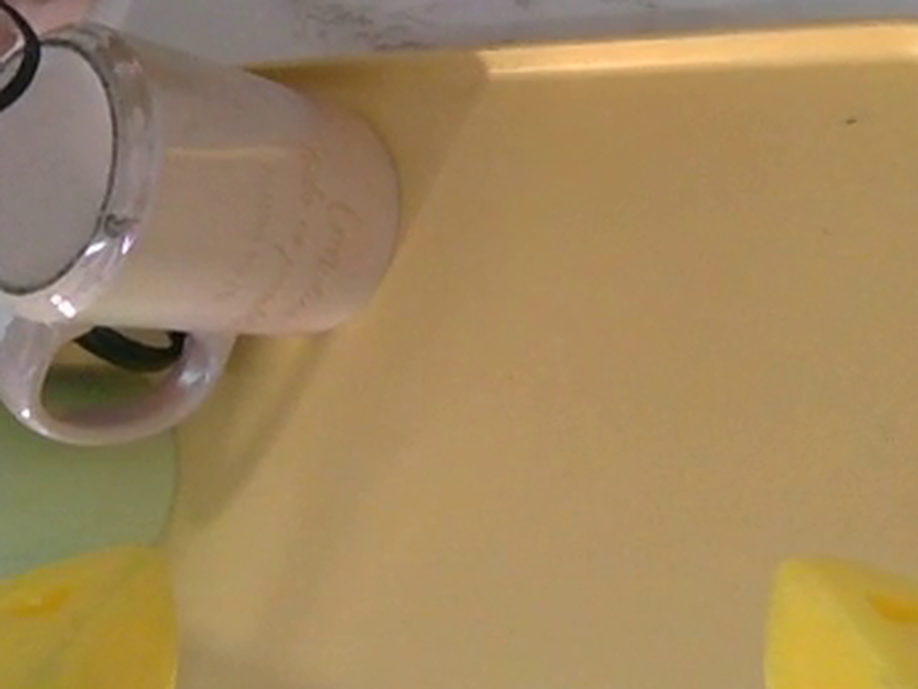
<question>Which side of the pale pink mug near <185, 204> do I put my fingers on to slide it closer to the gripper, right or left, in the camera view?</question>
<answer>left</answer>
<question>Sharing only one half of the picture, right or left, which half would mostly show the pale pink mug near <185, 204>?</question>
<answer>left</answer>
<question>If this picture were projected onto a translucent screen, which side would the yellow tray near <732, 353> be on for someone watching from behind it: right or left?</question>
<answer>left</answer>
